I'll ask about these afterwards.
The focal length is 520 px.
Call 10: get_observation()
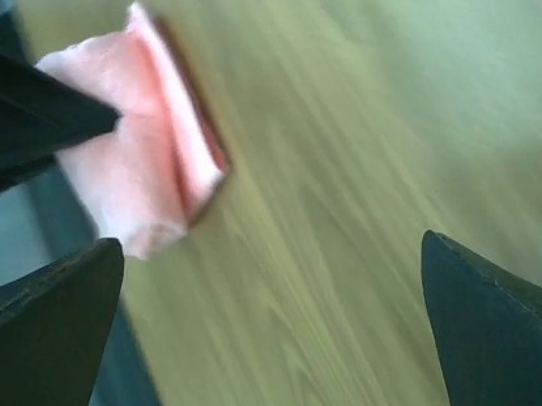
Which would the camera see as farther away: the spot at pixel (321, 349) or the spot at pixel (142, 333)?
the spot at pixel (142, 333)
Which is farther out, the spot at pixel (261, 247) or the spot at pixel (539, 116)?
the spot at pixel (261, 247)
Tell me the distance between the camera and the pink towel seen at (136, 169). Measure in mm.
290 mm
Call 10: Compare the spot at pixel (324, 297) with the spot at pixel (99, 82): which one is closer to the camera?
the spot at pixel (324, 297)
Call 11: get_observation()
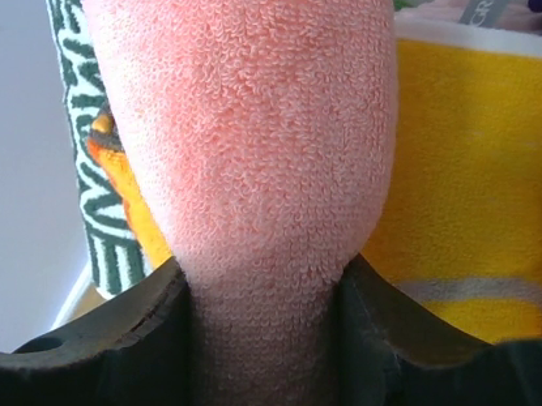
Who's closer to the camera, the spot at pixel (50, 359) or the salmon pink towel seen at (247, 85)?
the spot at pixel (50, 359)
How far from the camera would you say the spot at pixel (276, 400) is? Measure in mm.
109 mm
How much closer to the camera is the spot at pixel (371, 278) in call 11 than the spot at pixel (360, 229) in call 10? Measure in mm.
117 mm
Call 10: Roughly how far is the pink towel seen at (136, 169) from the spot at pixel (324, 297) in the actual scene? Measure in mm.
126 mm
